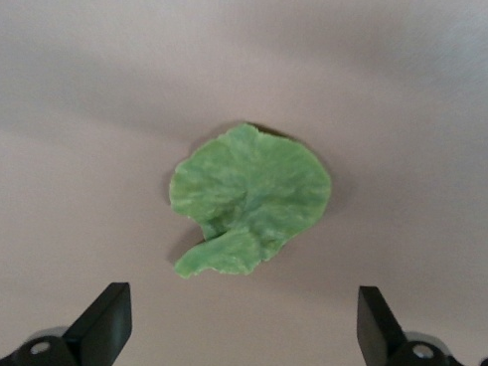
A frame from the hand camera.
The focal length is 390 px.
In the pointing direction, the distance still to close between the jaws and the leaf is 127 millimetres.
For the arm to point straight at the leaf, its up/down shift in the gripper's own frame is 30 millimetres up.
